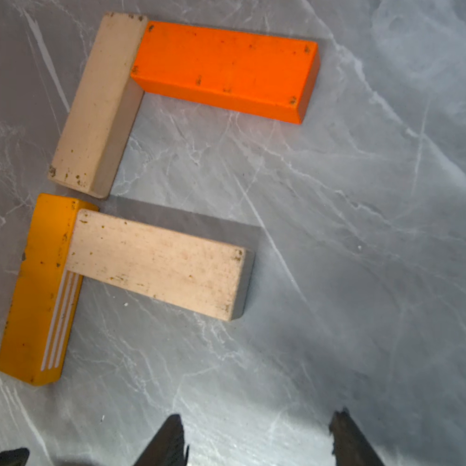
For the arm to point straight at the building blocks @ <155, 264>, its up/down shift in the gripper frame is 2.2 centimeters up.
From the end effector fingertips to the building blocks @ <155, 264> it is 7.9 centimeters.
